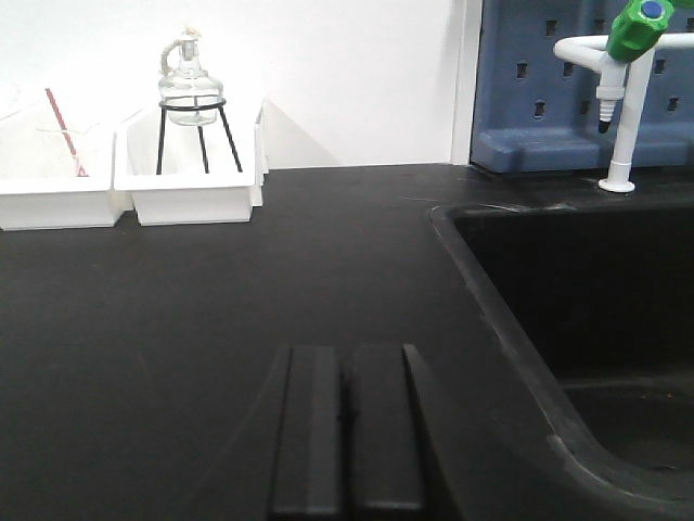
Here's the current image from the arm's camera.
Let me know the depth of the black sink @ (586, 315). Use millimetres. Answer: Approx. 733 millimeters
I want to know how far the spot at pixel (562, 112) is from the camera. Use millimetres. Answer: Approx. 803 millimeters
Which of these is closer to the viewer: the spot at pixel (343, 481) or the spot at pixel (395, 224)? Answer: The spot at pixel (343, 481)
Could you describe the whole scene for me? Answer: A mostly bare black worktop stretches towards a white wall, with white trays at the back left and a glass vessel on a black tripod stand there. On the right, a sink is set into the worktop beneath a white tap, with a blue panel full of small slots behind it. The dark fingers of a gripper reach in from the bottom of the view.
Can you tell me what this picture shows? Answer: It shows a black lab-style bench with a sink and tap on the right, white trays at the back left, and dark gripper fingers at the bottom edge.
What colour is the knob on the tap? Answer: The knob is green with a blue centre.
